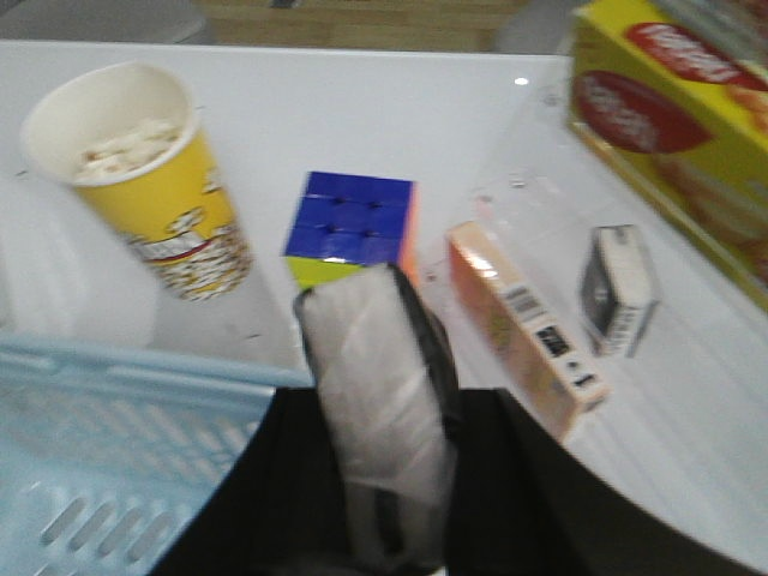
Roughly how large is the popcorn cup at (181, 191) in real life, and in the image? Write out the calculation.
Actual size ~ 19.2 cm
Edges: (64, 85), (249, 253)
Apparent size = sqrt((249 - 64)**2 + (253 - 85)**2) = 250 px
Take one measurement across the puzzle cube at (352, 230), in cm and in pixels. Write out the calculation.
Actual size ~ 9.3 cm
Edges: (291, 230), (413, 230)
Apparent size = 413 - 291 = 122 px
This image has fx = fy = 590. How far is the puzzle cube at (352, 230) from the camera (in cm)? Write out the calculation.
Distance = focal length * actual size / apparent size = 590 * 9.3 / 122 = 45.0 cm
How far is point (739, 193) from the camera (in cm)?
29.5
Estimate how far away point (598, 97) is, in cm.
35.9
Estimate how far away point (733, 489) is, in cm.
41.1
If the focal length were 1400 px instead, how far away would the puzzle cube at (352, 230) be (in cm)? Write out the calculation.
Distance = focal length * actual size / apparent size = 1400 * 9.3 / 122 = 106.7 cm
